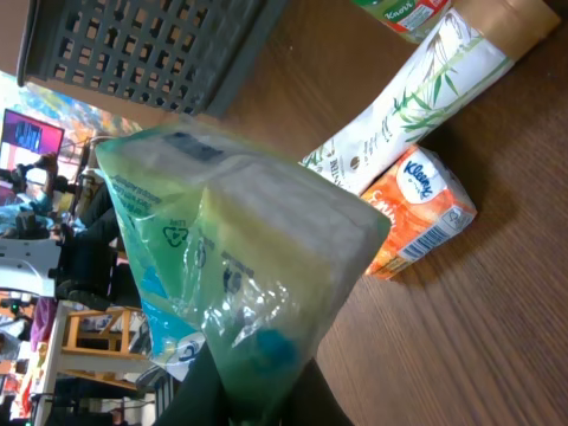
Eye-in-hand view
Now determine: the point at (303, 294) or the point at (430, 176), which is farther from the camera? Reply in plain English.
Comparing how far the point at (303, 294) and the point at (430, 176) are from the camera, the farther is the point at (430, 176).
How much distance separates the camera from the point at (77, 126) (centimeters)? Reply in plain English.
In camera coordinates, the point at (77, 126) has a depth of 257.4 centimeters.
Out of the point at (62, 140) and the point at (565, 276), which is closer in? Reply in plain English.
Weighing the point at (62, 140) against the point at (565, 276) for camera distance, the nearer is the point at (565, 276).
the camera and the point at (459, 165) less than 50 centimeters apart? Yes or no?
yes
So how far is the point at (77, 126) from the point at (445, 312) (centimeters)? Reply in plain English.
The point at (445, 312) lies at a distance from the point at (77, 126) of about 288.6 centimeters.
